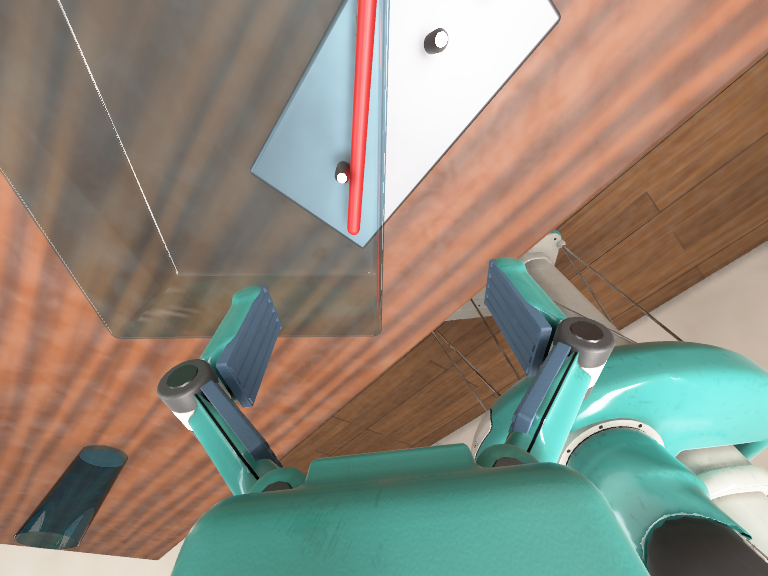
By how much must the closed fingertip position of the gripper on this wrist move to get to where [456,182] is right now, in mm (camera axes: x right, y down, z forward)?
(88, -128, 219)

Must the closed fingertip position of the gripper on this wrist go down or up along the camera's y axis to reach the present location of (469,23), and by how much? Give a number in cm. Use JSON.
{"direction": "up", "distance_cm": 23.8}

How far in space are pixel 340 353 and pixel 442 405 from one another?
63.70 inches

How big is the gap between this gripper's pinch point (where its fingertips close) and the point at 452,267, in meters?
0.308

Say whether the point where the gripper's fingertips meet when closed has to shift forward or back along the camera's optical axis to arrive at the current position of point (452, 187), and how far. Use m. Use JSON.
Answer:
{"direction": "forward", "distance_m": 0.222}

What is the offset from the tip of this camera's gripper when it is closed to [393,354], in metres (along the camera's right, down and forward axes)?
(0.018, 0.115, 0.389)

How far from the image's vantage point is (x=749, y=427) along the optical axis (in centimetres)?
46.0

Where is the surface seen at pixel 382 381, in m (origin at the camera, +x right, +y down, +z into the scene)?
(-0.009, 0.547, 1.746)

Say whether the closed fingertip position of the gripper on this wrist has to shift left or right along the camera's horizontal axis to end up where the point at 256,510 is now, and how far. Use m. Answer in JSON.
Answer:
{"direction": "left", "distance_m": 0.019}

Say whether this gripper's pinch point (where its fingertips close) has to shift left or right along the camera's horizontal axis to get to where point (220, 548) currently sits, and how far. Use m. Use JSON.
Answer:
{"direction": "left", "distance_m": 0.023}

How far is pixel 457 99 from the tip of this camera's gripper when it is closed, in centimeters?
26.3

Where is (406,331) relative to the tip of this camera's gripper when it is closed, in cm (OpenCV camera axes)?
(3.9, 7.0, 35.8)

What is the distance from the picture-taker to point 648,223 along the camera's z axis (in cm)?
124.3

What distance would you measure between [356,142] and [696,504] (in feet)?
1.730

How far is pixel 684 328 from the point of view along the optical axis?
140.4cm

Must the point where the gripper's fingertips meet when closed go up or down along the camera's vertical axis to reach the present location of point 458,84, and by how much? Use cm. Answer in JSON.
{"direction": "up", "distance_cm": 20.2}

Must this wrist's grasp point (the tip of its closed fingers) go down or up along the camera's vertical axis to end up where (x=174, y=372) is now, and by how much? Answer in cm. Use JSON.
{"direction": "down", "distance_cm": 2.4}

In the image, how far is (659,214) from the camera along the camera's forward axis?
1222mm

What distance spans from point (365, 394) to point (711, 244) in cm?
184.0

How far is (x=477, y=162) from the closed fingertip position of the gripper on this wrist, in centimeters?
27.7
